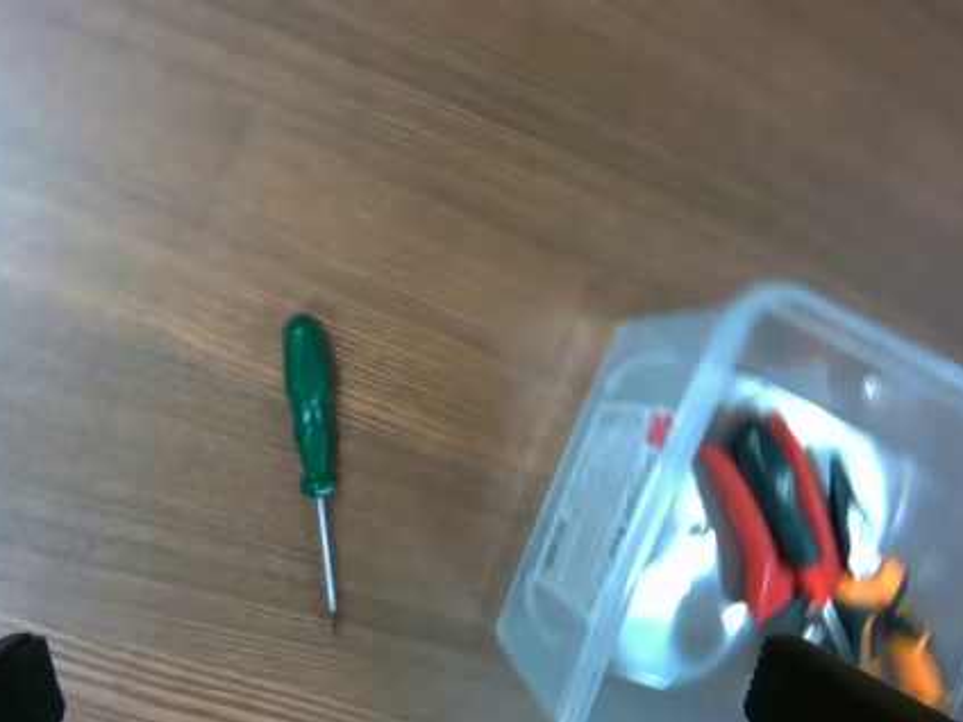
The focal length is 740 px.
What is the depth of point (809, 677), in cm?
8.3
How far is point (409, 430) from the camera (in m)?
0.320
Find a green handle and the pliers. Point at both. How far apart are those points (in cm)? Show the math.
Green handle: pixel (305, 341), depth ≈ 29.0 cm
Pliers: pixel (850, 611), depth ≈ 36.3 cm
Difference in the image plane ≈ 28.9 cm
Depth difference = 36.3 − 29.0 = 7.3 cm
Distance = √(difference in the image plane² + depth difference²) = √(28.9² + 7.3²) = 29.8 cm
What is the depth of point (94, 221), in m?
0.280
